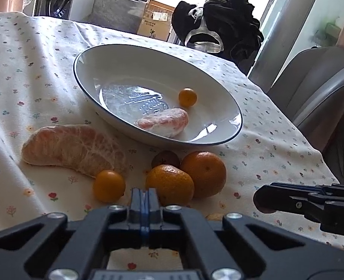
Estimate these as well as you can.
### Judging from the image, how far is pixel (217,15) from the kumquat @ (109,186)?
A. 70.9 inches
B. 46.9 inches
B.

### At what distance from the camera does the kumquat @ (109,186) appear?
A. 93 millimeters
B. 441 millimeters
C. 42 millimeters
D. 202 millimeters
D.

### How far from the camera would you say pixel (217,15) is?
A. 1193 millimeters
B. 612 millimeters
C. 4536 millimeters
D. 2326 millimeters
A.

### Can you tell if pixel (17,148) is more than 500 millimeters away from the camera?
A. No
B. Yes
A.

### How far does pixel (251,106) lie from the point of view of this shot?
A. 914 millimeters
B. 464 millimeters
B.

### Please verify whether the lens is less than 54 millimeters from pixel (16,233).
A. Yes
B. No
B.

